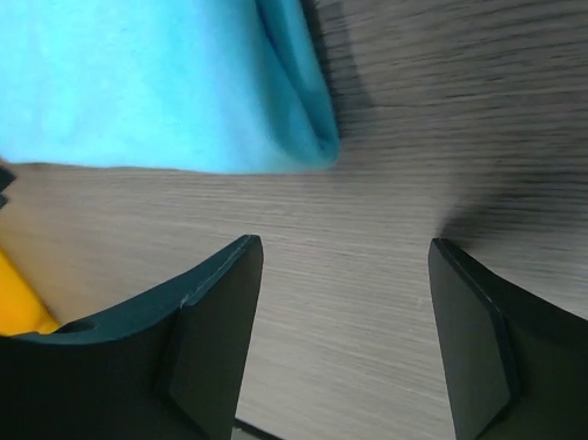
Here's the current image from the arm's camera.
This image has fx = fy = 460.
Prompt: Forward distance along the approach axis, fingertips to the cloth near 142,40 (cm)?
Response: 4.1

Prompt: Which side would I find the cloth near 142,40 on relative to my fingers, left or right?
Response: left

